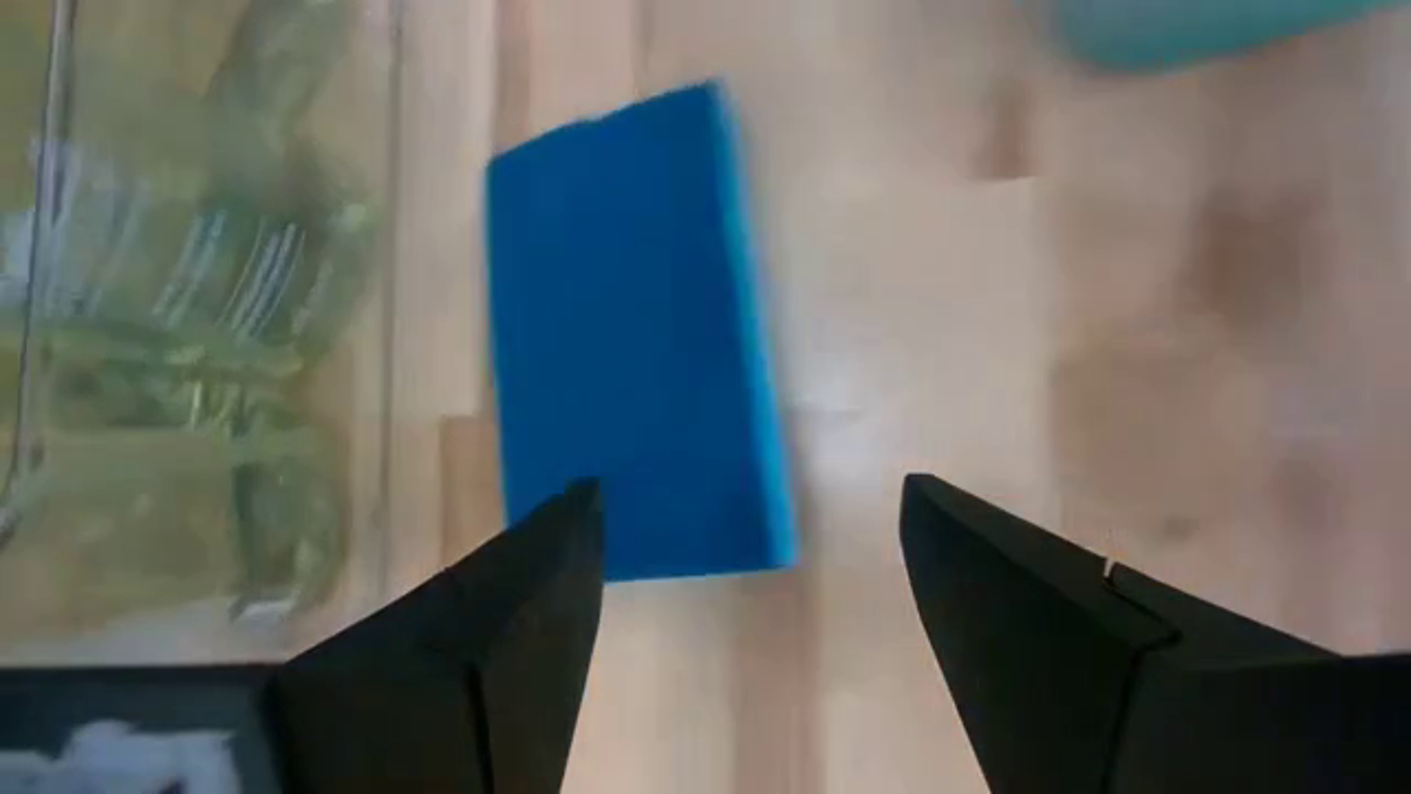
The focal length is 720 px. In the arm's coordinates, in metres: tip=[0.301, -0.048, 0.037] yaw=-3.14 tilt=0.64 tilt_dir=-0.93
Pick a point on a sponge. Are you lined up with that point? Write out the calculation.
Sponge: at (636, 331)
Where the gripper would land if lowered vertically: (834, 506)
Error right in the picture ≈ -0.041 m
Error up in the picture ≈ 0.038 m
Picture right, in the arm's axes = (cos(yaw), sin(yaw)) = (cos(-3.14), sin(-3.14)) = (-1.000, -0.002)
Picture up, in the arm's axes = (-sin(yaw), cos(yaw)) = (0.002, -1.000)
Move = error right × picture right + error up × picture up = -0.041 × (-1.000, -0.002) + 0.038 × (0.002, -1.000) = (0.041, -0.038) m
New position = tip + move = (0.301, -0.048) + (0.041, -0.038) = (0.342, -0.086) m
Length of the move = √(0.041² + (-0.038)²) = 0.056 m
Lined up (within 0.02 m)? 0.056 ≥ 0.02, so no
